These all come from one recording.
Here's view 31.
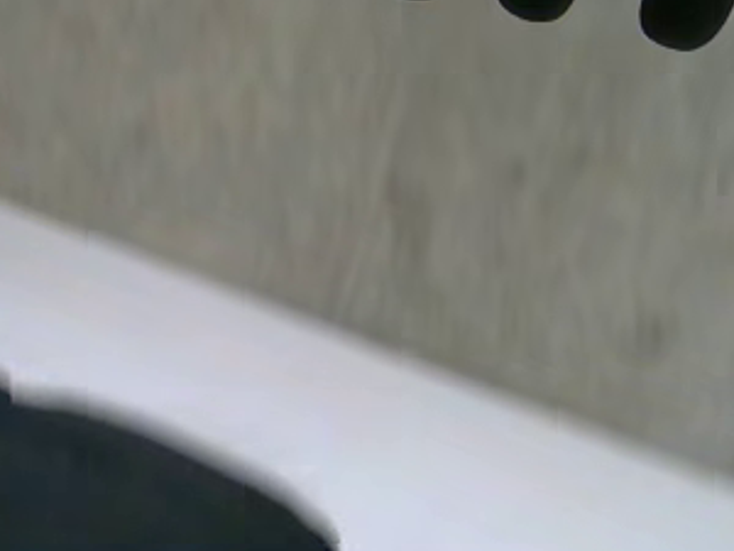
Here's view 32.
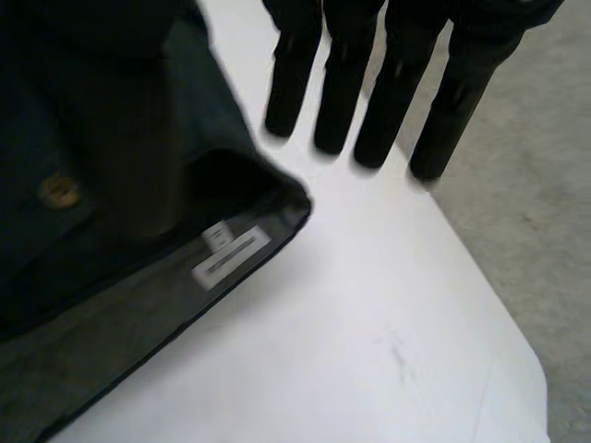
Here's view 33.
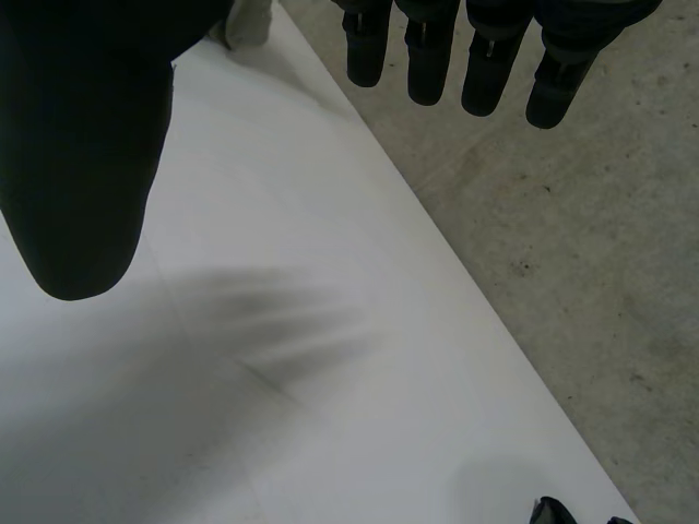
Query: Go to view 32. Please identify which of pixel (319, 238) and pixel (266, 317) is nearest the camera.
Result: pixel (266, 317)
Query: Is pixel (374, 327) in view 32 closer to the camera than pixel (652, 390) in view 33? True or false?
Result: true
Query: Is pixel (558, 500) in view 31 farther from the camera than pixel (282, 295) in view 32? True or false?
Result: true
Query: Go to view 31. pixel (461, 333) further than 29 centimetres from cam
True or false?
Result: true
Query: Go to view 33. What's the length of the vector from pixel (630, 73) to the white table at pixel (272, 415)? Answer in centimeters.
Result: 63.6 centimetres
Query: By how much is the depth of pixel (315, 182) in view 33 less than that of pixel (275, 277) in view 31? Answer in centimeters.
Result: 30.0 centimetres
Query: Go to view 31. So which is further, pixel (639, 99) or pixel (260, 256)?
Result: pixel (260, 256)
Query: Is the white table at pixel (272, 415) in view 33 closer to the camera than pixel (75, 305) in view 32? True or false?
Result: false
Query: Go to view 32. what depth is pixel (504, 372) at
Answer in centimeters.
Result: 48.6 centimetres
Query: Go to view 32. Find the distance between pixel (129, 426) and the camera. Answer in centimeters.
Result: 16.7 centimetres
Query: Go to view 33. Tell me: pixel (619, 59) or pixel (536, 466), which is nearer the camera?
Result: pixel (536, 466)
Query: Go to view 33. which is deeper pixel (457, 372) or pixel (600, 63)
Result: pixel (600, 63)
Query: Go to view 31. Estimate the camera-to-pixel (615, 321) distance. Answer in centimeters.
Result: 64.8 centimetres
